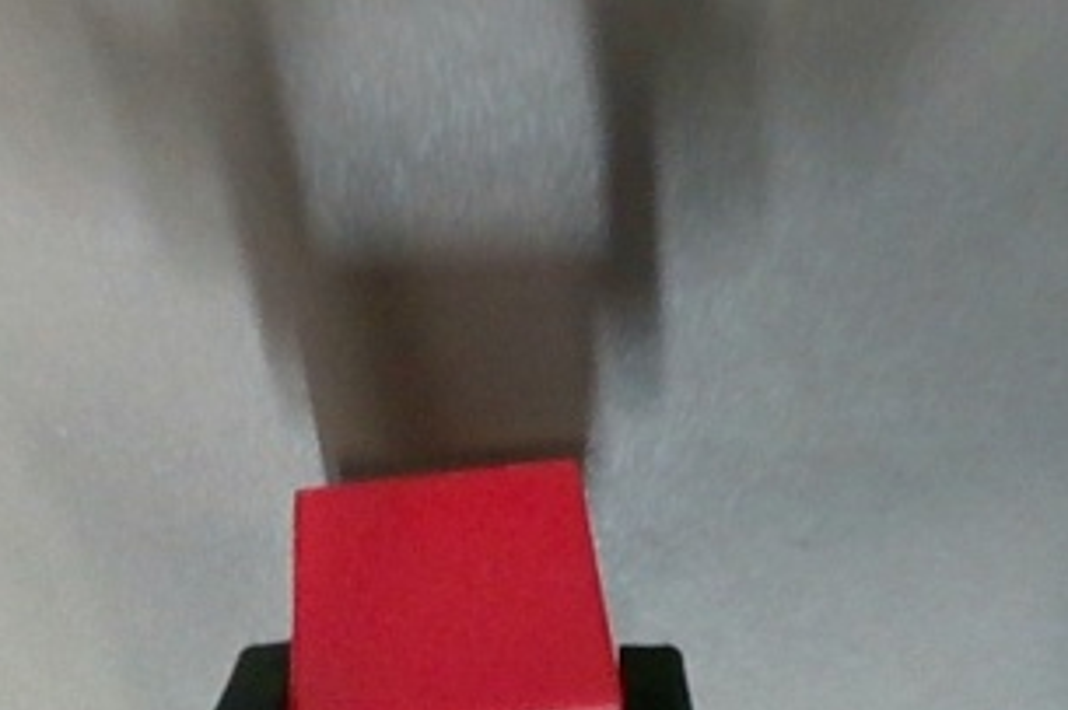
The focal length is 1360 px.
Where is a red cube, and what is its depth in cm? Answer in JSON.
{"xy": [449, 683], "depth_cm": 14.3}
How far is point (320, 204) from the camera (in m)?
0.167
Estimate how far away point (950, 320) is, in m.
0.181
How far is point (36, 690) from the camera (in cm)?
21.1
